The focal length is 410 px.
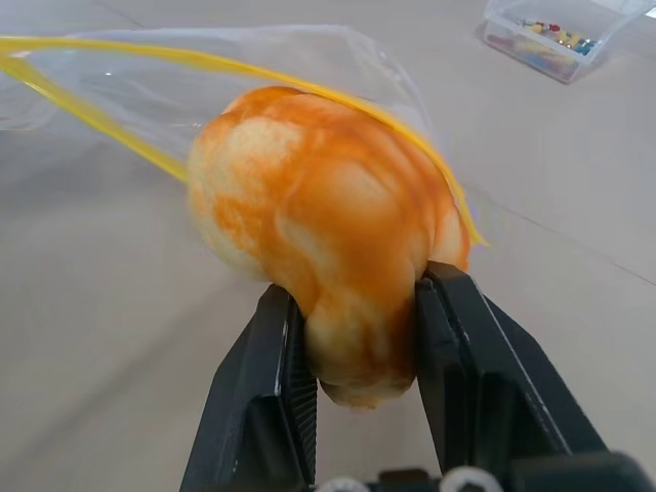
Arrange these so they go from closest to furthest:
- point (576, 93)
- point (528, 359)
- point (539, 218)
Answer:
point (528, 359) < point (539, 218) < point (576, 93)

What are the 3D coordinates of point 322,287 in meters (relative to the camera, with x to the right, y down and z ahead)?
(0.000, 0.007, 0.071)

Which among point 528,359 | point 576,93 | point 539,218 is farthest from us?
point 576,93

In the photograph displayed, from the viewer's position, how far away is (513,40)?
327 mm

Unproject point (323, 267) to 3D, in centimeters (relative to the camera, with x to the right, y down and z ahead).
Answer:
(0.0, 0.4, 6.9)

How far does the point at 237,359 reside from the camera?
2.65 inches

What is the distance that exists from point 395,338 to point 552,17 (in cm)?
40.2

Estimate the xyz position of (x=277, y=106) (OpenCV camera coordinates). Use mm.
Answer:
(-9, -28, 80)

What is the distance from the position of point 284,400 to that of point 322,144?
0.141ft

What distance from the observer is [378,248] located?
68 mm

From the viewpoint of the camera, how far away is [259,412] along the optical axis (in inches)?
2.41

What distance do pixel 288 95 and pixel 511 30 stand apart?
0.327 metres

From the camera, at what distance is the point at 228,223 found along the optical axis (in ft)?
0.264

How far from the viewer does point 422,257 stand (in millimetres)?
77

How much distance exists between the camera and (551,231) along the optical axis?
0.213m

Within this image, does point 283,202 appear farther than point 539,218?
No

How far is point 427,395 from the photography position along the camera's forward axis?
70 millimetres

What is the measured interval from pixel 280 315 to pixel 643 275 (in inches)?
8.53

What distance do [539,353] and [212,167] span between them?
68 mm

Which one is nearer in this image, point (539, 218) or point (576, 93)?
point (539, 218)

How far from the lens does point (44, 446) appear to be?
12.8 cm

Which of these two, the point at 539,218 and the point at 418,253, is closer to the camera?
the point at 418,253

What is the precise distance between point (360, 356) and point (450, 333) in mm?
16
